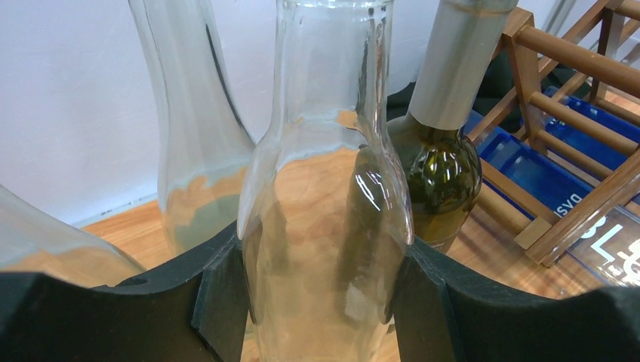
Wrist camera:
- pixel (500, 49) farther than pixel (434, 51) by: 0.10 m
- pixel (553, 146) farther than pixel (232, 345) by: 0.28 m
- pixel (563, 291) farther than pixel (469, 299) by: 0.28 m
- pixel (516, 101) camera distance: 0.32 m
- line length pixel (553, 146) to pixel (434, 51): 0.33 m
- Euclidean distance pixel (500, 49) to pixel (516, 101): 0.10 m
